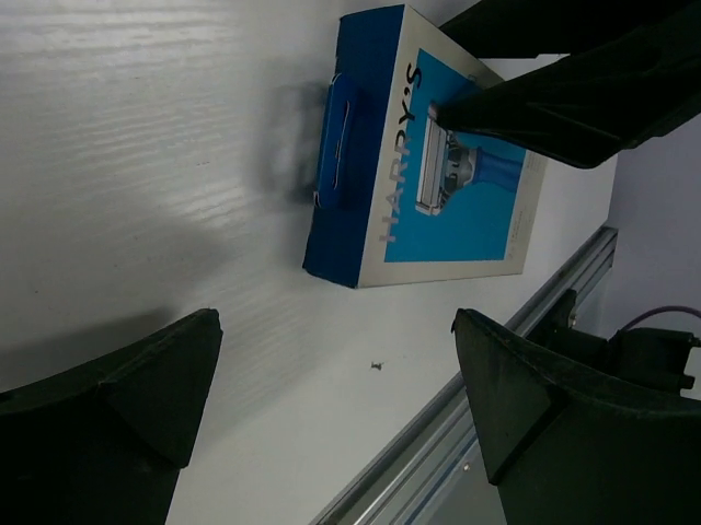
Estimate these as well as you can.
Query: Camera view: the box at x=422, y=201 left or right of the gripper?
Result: right
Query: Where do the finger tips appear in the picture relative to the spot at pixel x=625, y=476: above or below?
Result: Above.
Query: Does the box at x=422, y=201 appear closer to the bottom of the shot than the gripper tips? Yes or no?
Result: No.
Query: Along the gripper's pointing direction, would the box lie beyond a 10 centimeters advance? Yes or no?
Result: No.
